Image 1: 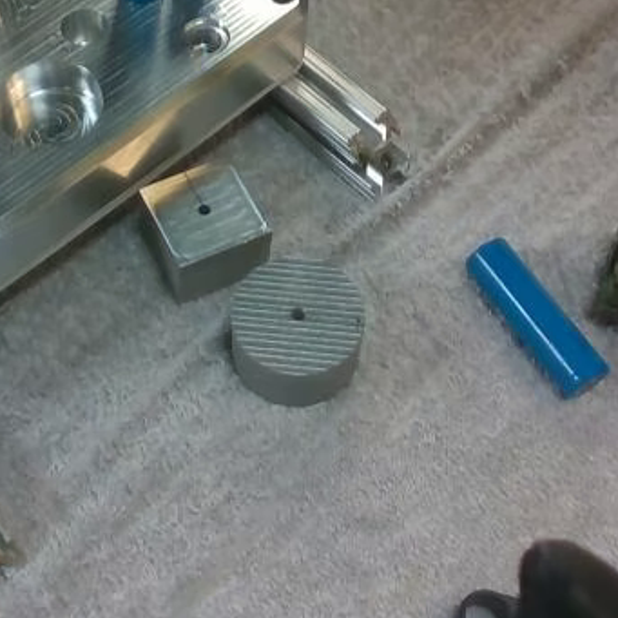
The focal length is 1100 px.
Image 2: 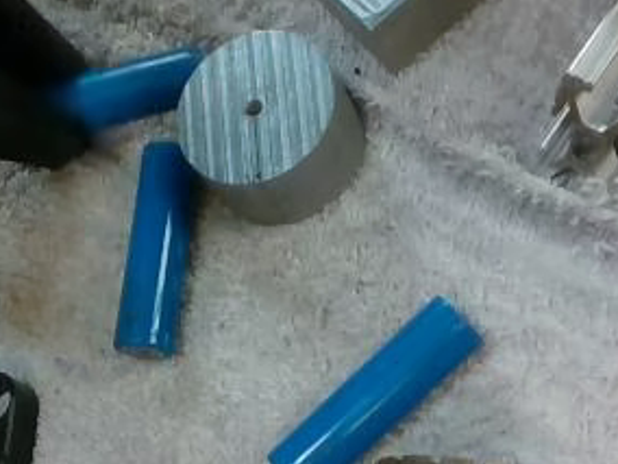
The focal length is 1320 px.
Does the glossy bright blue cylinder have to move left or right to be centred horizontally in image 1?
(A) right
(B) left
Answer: B
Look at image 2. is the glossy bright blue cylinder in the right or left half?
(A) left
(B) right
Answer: A
